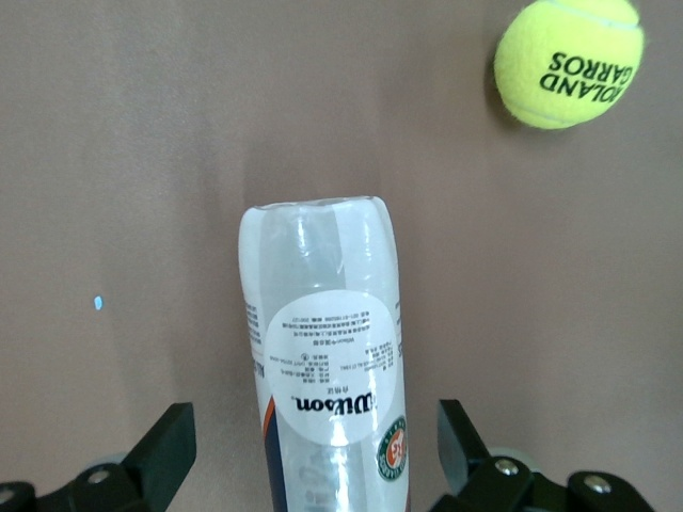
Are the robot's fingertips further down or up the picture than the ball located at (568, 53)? down
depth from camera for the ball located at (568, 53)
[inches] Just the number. 7.4
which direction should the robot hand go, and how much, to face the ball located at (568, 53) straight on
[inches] 4.5 right, 5.9 up
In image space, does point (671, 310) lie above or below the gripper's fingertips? above
